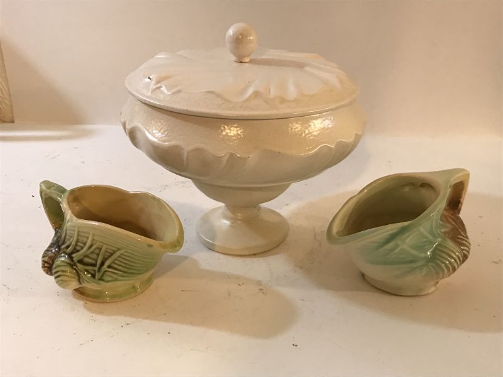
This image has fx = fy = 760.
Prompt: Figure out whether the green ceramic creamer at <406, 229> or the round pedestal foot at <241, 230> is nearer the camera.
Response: The green ceramic creamer is the nearer one.

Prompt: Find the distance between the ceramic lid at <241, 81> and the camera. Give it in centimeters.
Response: The camera is 64.1 centimeters from the ceramic lid at <241, 81>.

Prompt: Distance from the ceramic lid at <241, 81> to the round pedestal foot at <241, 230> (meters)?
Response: They're about 0.173 meters apart.

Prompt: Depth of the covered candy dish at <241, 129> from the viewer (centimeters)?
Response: Roughly 62.9 centimeters from the viewpoint.

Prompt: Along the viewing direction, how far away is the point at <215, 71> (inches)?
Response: The depth is 26.1 inches.

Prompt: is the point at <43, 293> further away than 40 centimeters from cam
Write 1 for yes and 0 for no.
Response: 1

